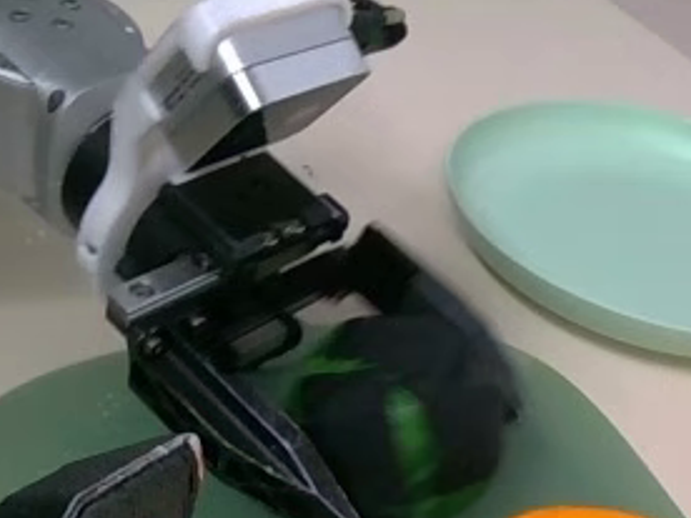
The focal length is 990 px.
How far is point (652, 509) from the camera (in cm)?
31.9
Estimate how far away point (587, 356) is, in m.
0.384
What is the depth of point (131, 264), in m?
0.265
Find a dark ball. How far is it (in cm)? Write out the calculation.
Position in the image: (399, 406)
Edge pixels: (343, 323), (467, 505)
Apparent size = √((467 - 343)² + (505 - 323)²) = 220 px
Actual size ≈ 6.2 cm
Depth = focal length × actual size / apparent size = 990 × 6.2 / 220 = 27.9 cm
